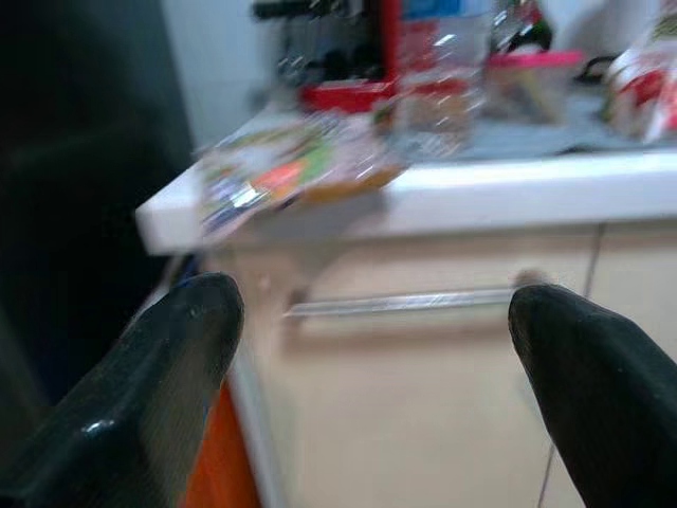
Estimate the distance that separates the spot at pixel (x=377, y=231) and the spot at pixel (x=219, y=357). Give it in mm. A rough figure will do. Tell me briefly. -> Estimated: 230 millimeters.
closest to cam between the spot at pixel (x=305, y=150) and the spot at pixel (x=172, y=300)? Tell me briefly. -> The spot at pixel (x=172, y=300) is closer.
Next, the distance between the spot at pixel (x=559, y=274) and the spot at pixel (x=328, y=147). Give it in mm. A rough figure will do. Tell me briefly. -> Best guess: 207 millimeters.
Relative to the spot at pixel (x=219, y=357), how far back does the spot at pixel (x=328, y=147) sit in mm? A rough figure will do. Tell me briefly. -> 215 millimeters, approximately.
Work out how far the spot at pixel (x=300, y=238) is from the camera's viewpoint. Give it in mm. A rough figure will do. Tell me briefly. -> Around 312 millimeters.
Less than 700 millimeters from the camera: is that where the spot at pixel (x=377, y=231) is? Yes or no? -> Yes.
